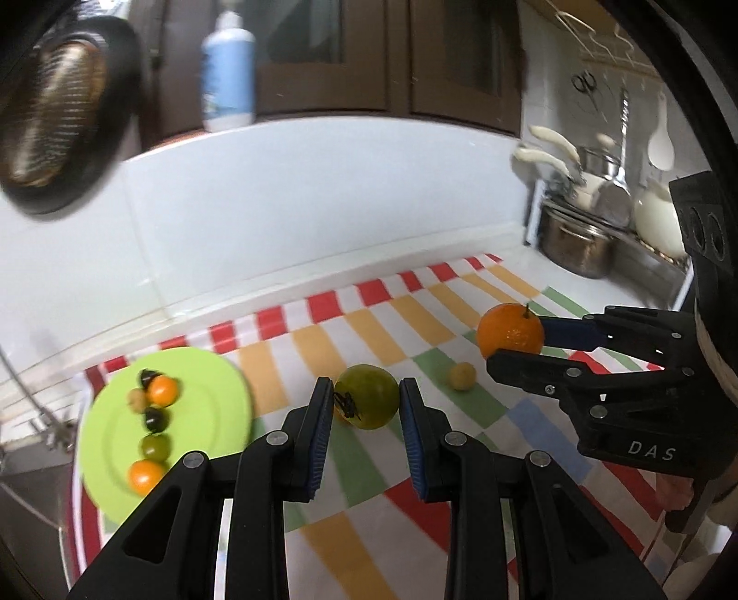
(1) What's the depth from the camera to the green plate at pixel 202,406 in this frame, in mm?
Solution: 242 millimetres
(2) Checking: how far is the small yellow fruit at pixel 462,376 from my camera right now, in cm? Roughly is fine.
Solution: 26 centimetres
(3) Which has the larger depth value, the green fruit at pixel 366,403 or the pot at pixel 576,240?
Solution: the pot
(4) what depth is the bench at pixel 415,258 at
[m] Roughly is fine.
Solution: 0.44 metres
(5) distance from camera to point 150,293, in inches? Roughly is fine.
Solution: 11 inches
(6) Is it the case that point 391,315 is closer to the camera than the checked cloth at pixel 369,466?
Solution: no
